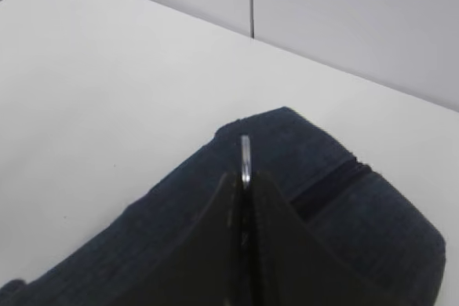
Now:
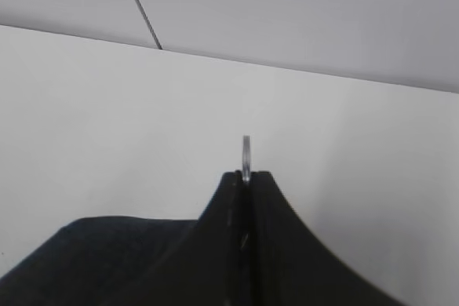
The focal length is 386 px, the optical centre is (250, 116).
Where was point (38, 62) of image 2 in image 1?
[148, 25]
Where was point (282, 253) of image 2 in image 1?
on the gripper
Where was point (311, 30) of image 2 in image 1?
[389, 50]
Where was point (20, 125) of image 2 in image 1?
[131, 71]
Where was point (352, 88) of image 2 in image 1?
[408, 103]
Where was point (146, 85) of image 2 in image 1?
[238, 63]
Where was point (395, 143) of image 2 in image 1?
[437, 151]
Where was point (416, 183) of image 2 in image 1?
[449, 183]
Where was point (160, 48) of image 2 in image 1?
[253, 37]
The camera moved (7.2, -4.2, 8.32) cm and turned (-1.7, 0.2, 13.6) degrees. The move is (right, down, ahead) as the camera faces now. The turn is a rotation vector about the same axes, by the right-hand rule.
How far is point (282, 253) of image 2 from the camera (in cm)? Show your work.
Match in image 1: it moves with the camera, so can't triangulate
Depth ≈ 7.6 cm
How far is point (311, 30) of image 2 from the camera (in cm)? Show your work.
Match in image 1: (389, 50)
Lens distortion: small
With the camera's turn undone = (389, 50) rotated by (1.7, -0.2, -13.6) degrees = (368, 7)
Parallax in x = 368 - 311 = 57 px
Pixels from centre = 368 - 250 = 118 px
Depth = (focal length * move right - pixels from centre * move ahead) / parallax = (386 * 7.2 - 118 * 8.32) / 57 = (2779.2 - 981.76) / 57 = 1797.44 / 57 = 31.5 cm
